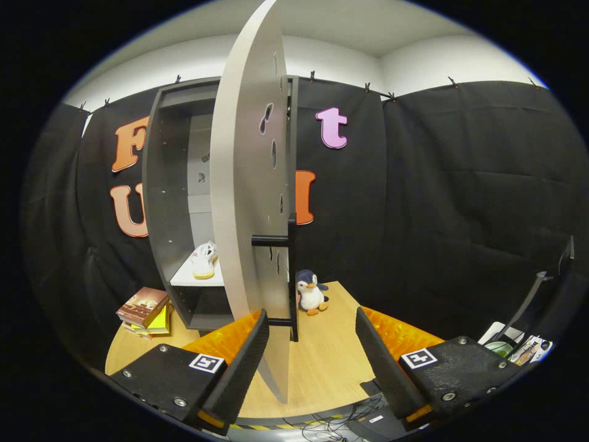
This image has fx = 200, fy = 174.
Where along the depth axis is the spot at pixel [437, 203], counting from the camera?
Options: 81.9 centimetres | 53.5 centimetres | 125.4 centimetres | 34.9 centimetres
81.9 centimetres
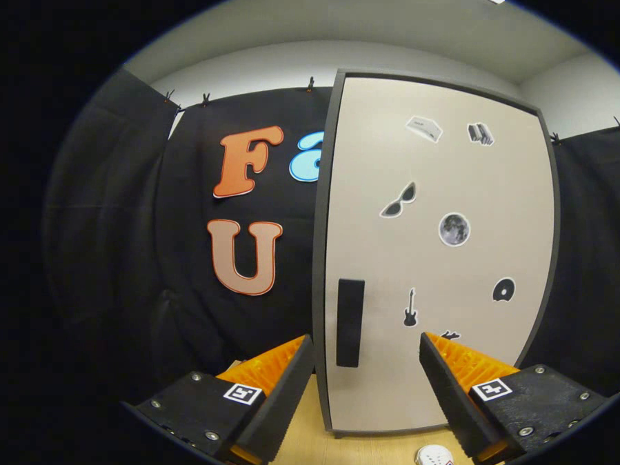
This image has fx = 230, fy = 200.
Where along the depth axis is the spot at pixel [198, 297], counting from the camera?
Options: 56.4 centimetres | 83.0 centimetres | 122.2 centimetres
83.0 centimetres
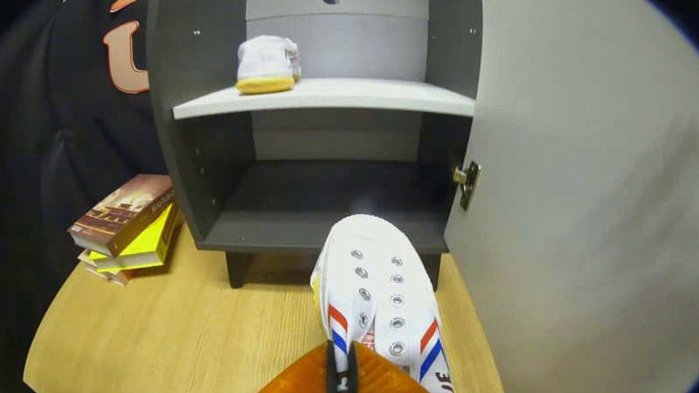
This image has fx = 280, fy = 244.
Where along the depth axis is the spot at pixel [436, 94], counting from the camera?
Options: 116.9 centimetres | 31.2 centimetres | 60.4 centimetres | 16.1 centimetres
31.2 centimetres
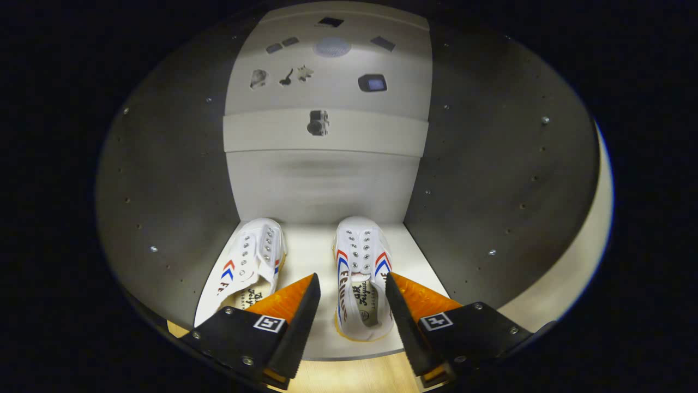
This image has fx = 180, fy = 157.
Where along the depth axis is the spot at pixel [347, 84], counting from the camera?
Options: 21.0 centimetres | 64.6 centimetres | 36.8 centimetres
21.0 centimetres
